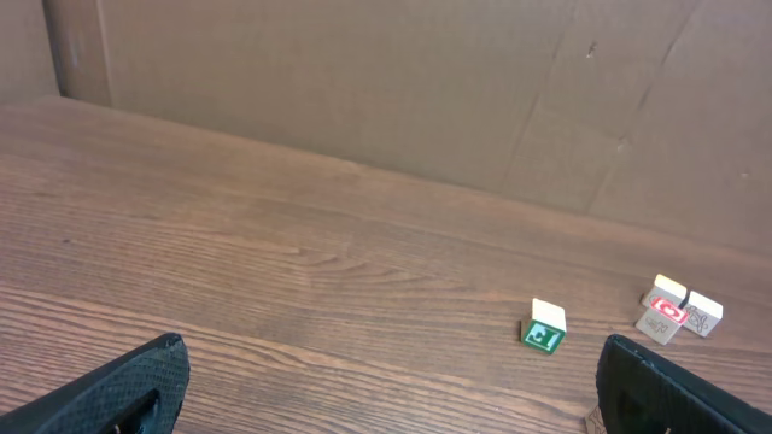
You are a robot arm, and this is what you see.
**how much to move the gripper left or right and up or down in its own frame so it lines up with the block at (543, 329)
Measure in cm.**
13.5 centimetres right and 16.2 centimetres down.

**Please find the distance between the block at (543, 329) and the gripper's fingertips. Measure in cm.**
28.3 centimetres.

